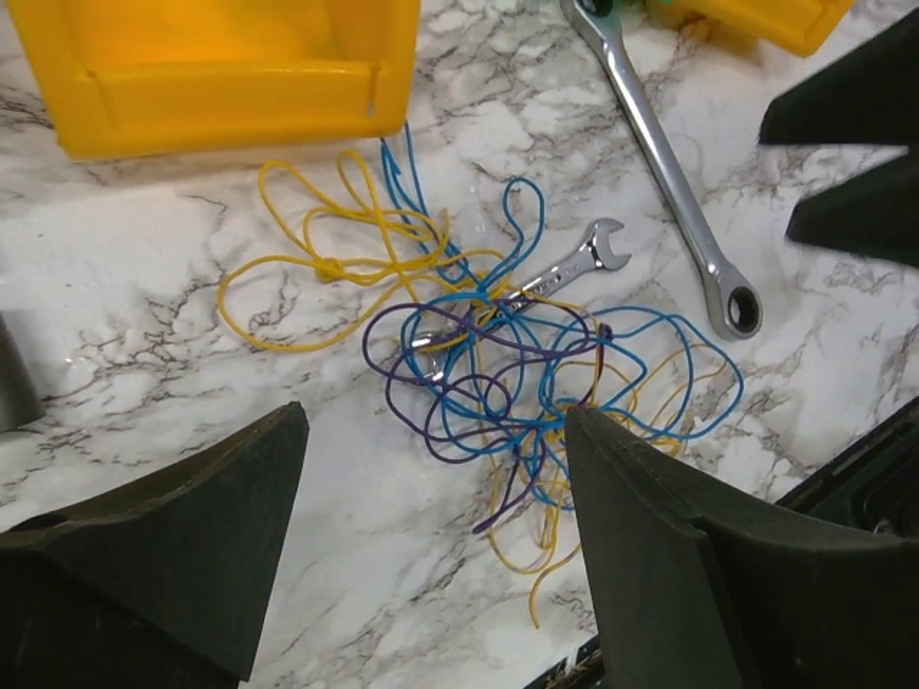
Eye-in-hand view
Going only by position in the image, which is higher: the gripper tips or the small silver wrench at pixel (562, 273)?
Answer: the small silver wrench at pixel (562, 273)
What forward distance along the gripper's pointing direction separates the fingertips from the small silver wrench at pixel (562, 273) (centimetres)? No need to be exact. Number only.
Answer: 14
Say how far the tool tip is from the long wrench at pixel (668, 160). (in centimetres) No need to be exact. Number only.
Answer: 25
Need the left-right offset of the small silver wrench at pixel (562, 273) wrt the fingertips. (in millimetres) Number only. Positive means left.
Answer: -57
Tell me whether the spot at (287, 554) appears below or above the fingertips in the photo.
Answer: below
